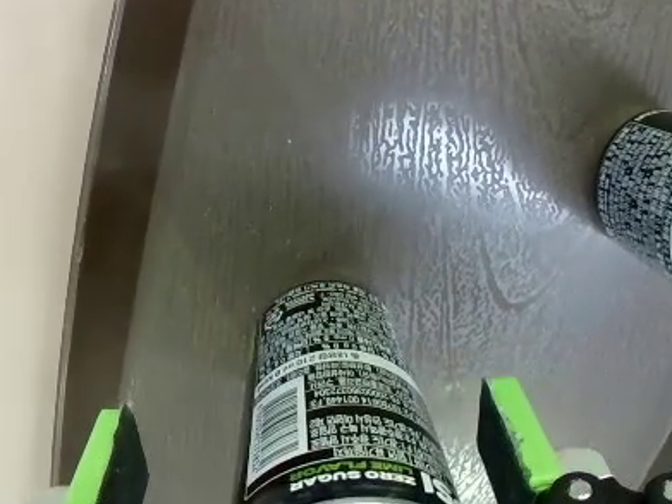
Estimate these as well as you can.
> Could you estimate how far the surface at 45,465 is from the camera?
23.7 cm
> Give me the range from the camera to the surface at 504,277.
22.0 cm
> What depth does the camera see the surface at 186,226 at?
20.2 cm
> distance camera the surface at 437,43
18.9 cm
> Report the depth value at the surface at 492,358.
23.2 cm
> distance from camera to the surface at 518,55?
19.3 cm
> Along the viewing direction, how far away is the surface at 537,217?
21.3 cm
